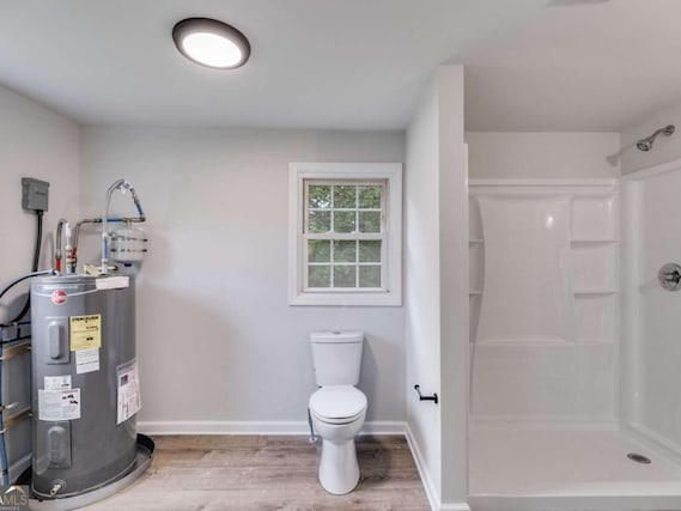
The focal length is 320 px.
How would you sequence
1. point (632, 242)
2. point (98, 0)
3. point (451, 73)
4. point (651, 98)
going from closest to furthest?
1. point (98, 0)
2. point (451, 73)
3. point (651, 98)
4. point (632, 242)

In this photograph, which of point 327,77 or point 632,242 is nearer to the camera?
point 327,77

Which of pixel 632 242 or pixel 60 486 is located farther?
pixel 632 242

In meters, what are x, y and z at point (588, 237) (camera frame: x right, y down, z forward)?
(1.80, -0.13, 2.34)

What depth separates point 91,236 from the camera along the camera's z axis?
2206 mm

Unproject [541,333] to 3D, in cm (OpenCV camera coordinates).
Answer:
(146, 56, 232)

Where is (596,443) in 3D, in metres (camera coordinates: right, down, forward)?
(1.73, 1.27, 2.16)

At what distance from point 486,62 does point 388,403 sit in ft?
7.14

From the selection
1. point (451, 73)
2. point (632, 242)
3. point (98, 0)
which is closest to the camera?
point (98, 0)

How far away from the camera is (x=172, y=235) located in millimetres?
2231

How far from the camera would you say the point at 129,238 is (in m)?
2.07

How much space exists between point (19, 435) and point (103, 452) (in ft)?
1.89

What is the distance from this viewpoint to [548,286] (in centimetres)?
232

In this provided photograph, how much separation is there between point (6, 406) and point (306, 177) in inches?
85.3

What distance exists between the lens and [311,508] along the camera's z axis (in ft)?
5.22

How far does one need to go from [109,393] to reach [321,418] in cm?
114

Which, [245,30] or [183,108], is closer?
[245,30]

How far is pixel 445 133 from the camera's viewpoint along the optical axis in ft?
4.91

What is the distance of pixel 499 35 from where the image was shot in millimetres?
1334

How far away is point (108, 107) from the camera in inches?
76.4

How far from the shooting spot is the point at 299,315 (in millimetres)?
2290

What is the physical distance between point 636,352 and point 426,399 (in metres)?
1.74

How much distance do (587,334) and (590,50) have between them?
186 cm
